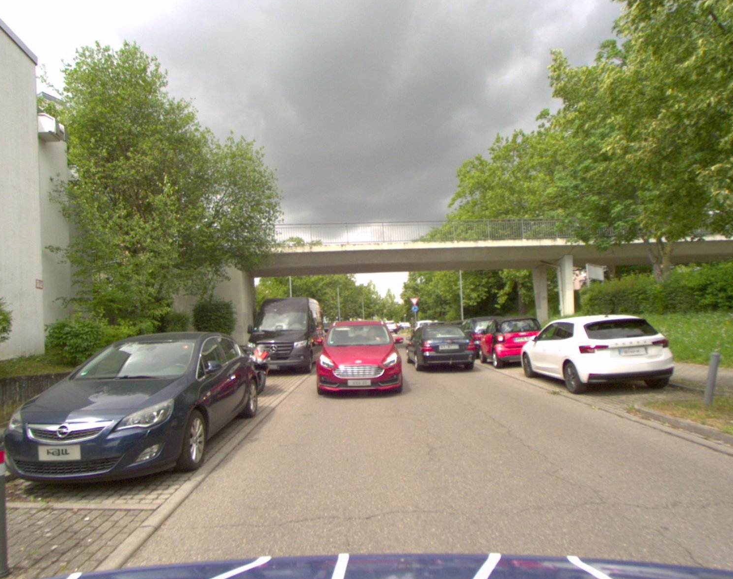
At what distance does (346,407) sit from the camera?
8733 mm

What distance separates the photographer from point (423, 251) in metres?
25.3

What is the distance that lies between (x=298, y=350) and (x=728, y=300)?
12958mm

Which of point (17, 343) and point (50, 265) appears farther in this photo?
point (50, 265)

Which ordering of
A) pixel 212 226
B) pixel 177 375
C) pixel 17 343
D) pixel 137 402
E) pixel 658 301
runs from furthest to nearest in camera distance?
pixel 212 226
pixel 658 301
pixel 17 343
pixel 177 375
pixel 137 402

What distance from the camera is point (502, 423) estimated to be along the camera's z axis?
7140 mm

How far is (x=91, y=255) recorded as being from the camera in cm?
1531

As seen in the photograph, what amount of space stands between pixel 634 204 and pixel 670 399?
10.2 metres

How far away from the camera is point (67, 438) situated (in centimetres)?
375

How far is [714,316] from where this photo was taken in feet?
46.5

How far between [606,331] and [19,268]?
12432mm

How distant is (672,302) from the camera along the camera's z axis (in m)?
15.9

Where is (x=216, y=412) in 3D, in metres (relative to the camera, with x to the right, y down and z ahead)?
(-1.85, 1.52, 5.29)

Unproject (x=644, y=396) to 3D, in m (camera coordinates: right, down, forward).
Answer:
(5.28, 2.07, 8.67)

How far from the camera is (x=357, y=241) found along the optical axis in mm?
24520

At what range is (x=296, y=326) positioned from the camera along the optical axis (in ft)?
50.9

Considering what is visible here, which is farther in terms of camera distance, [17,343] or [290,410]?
[17,343]

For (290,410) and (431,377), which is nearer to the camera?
(290,410)

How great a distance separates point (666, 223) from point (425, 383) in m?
6.94

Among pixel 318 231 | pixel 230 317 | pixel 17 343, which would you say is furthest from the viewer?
pixel 318 231

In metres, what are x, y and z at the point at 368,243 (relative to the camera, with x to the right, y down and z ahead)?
(0.02, -2.45, 24.65)

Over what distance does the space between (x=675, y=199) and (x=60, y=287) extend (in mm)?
15473

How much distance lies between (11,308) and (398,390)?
8.83 m
